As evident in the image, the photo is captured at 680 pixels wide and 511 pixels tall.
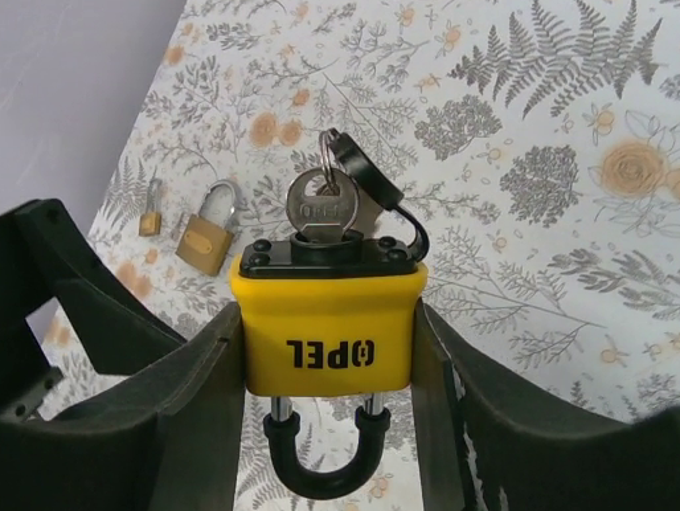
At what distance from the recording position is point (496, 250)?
394 mm

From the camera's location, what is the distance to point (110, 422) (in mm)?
67

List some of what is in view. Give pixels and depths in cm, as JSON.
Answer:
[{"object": "padlock", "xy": [328, 328], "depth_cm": 12.7}, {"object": "key", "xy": [320, 205], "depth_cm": 14.0}]

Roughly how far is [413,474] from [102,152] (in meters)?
0.607

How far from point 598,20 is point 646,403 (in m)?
0.274

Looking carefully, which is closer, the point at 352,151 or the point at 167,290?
the point at 352,151

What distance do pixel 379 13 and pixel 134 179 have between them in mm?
380

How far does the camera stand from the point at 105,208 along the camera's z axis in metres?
0.702

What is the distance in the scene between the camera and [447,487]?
3.72 inches

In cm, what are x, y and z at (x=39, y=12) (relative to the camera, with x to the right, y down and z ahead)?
(-36.5, -29.4, 61.7)

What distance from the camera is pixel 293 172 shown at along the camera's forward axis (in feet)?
1.720

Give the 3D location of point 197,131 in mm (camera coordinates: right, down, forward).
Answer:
(-171, -149, 623)

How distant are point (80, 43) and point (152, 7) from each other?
0.115m

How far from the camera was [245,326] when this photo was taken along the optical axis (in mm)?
128

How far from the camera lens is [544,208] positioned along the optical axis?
0.380m

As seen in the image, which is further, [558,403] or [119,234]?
[119,234]

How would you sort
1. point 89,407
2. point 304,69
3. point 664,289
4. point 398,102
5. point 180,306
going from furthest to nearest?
point 180,306 > point 304,69 > point 398,102 > point 664,289 > point 89,407

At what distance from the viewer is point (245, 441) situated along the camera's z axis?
492mm
